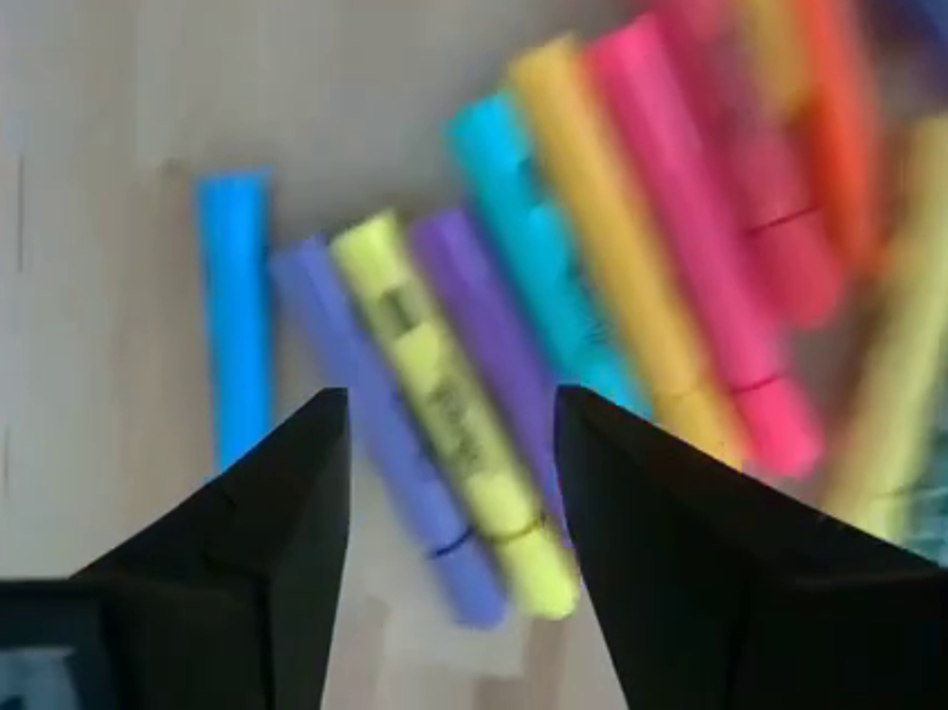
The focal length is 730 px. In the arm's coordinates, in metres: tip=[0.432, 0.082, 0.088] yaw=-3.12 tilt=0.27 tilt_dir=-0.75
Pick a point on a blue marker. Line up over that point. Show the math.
Blue marker: pixel (518, 213)
Where the gripper would land: (497, 323)
Gap right in the picture ≈ 0.005 m
Gap up in the picture ≈ 0.028 m
Picture right, in the arm's axes = (cos(yaw), sin(yaw)) = (cos(-3.12), sin(-3.12)) = (-1.000, -0.022)
Picture up, in the arm's axes = (-sin(yaw), cos(yaw)) = (0.022, -1.000)
Move = gap right * picture right + gap up * picture up = 0.005 * (-1.000, -0.022) + 0.028 * (0.022, -1.000) = (-0.004, -0.028) m
Target = tip + move = (0.432, 0.082) + (-0.004, -0.028) = (0.428, 0.054) m
Length of the move = sqrt((-0.004)^2 + (-0.028)^2) = 0.028 m
Lined up before the move (within 0.02 m)? 0.028 >= 0.02, so no
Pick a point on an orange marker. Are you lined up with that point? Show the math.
Orange marker: pixel (841, 115)
Where the gripper would land: (497, 323)
Gap right in the picture ≈ 0.076 m
Gap up in the picture ≈ 0.050 m
Picture right, in the arm's axes = (cos(yaw), sin(yaw)) = (cos(-3.12), sin(-3.12)) = (-1.000, -0.022)
Picture up, in the arm's axes = (-sin(yaw), cos(yaw)) = (0.022, -1.000)
Move = gap right * picture right + gap up * picture up = 0.076 * (-1.000, -0.022) + 0.050 * (0.022, -1.000) = (-0.075, -0.052) m
Target = tip + move = (0.432, 0.082) + (-0.075, -0.052) = (0.357, 0.030) m
Length of the move = sqrt((-0.075)^2 + (-0.052)^2) = 0.091 m
Lined up (within 0.02 m)? 0.091 >= 0.02, so no
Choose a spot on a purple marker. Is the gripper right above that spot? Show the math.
Purple marker: pixel (303, 274)
Where the gripper would land: (497, 323)
Gap right in the picture ≈ -0.051 m
Gap up in the picture ≈ 0.011 m
Picture right, in the arm's axes = (cos(yaw), sin(yaw)) = (cos(-3.12), sin(-3.12)) = (-1.000, -0.022)
Picture up, in the arm's axes = (-sin(yaw), cos(yaw)) = (0.022, -1.000)
Move = gap right * picture right + gap up * picture up = -0.051 * (-1.000, -0.022) + 0.011 * (0.022, -1.000) = (0.051, -0.010) m
Target = tip + move = (0.432, 0.082) + (0.051, -0.010) = (0.483, 0.072) m
Length of the move = sqrt(0.051^2 + (-0.010)^2) = 0.052 m
Lined up (within 0.02 m)? 0.052 >= 0.02, so no
